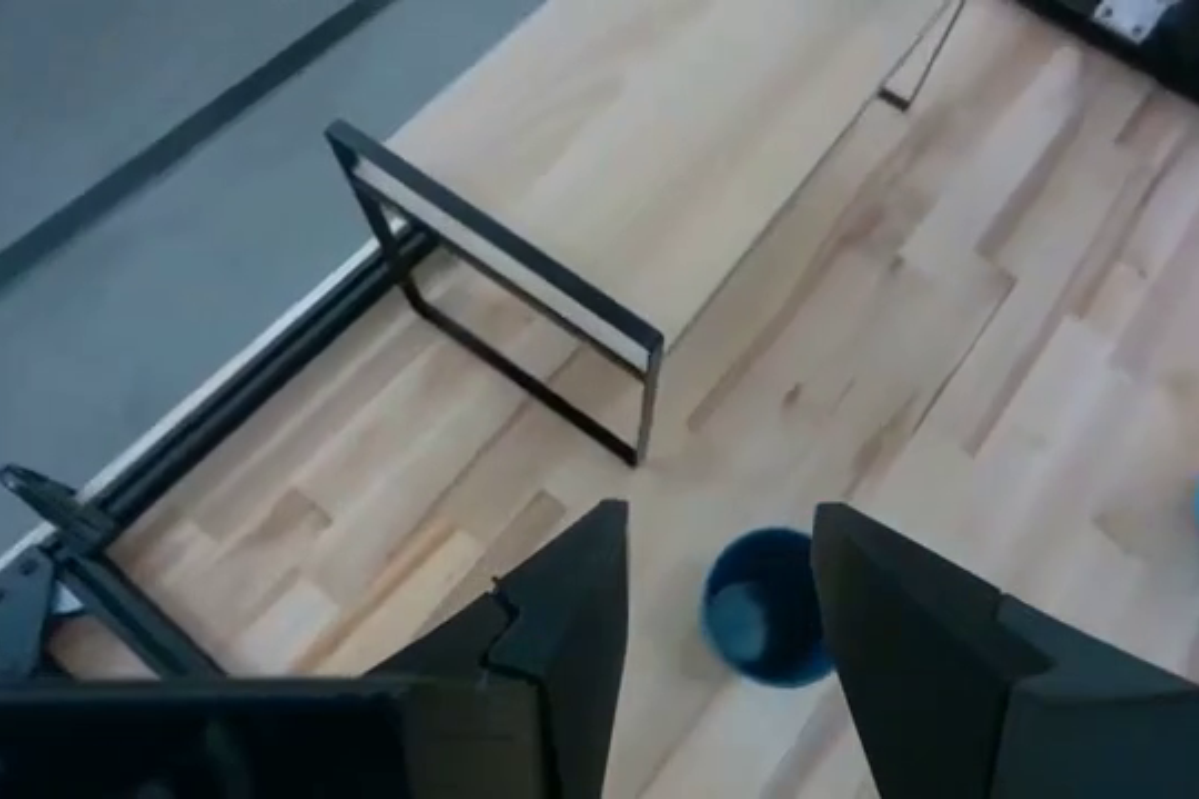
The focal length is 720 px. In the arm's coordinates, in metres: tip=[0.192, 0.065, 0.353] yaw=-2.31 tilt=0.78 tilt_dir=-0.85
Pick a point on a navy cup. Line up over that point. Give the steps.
Navy cup: at (764, 604)
Spot straight below the gripper: (616, 684)
Offset right in the picture ≈ 0.093 m
Offset up in the picture ≈ 0.047 m
Picture right, in the arm's axes = (cos(yaw), sin(yaw)) = (cos(-2.31), sin(-2.31)) = (-0.674, -0.739)
Picture up, in the arm's axes = (-sin(yaw), cos(yaw)) = (0.739, -0.674)
Move = offset right × picture right + offset up × picture up = 0.093 × (-0.674, -0.739) + 0.047 × (0.739, -0.674) = (-0.028, -0.100) m
Goal = tip + move = (0.192, 0.065) + (-0.028, -0.100) = (0.164, -0.035) m
Distance to move = √((-0.028)² + (-0.100)²) = 0.104 m
Lined up already (within 0.02 m)? 0.104 ≥ 0.02, so no
